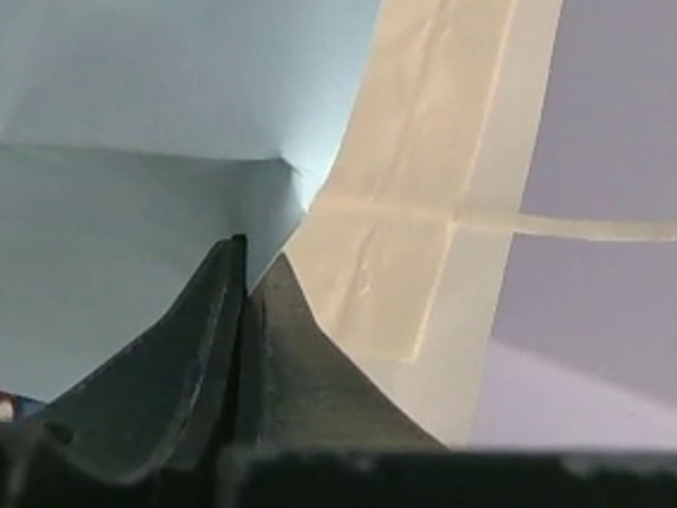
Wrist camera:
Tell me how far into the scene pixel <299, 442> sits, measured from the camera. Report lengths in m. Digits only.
0.076
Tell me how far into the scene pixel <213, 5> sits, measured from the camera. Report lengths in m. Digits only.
0.151
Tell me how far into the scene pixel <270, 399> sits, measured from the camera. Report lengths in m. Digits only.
0.086
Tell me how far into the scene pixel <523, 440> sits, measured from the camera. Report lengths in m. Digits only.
0.805
